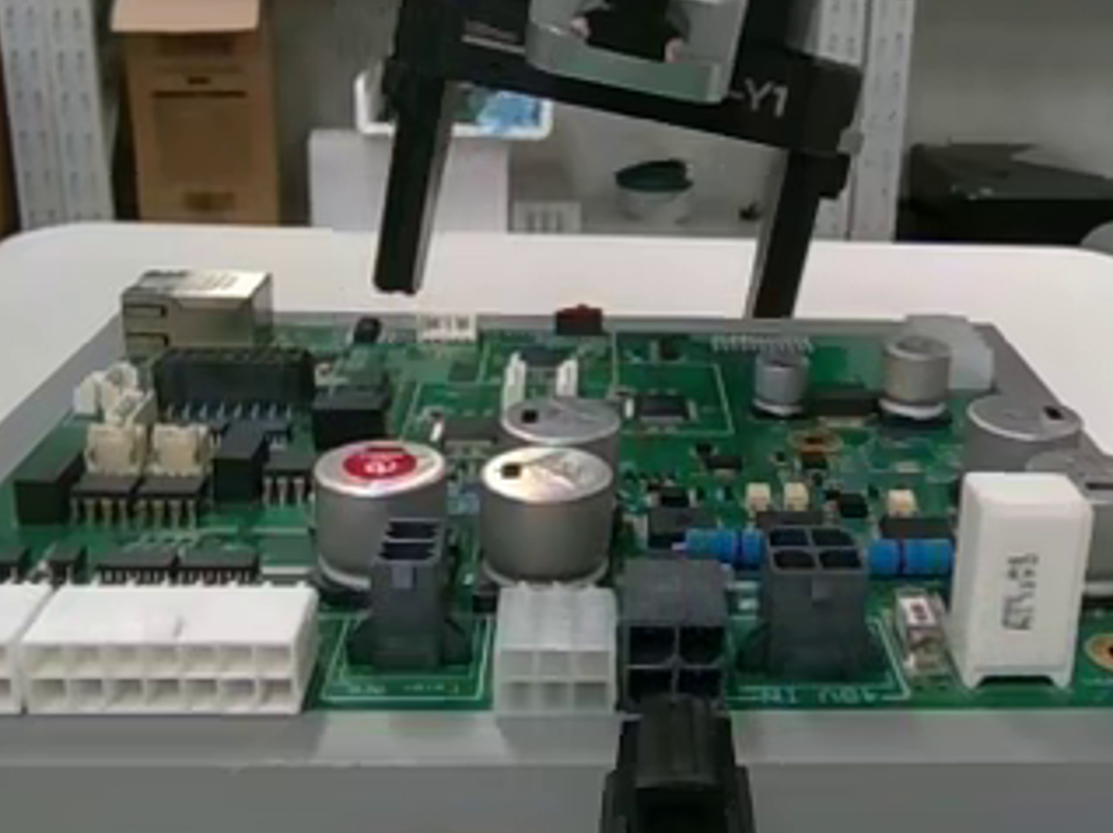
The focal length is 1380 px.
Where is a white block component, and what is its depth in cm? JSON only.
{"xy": [1020, 572], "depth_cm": 16.7}
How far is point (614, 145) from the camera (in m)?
2.90
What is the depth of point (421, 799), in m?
0.15
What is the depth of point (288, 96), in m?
2.73
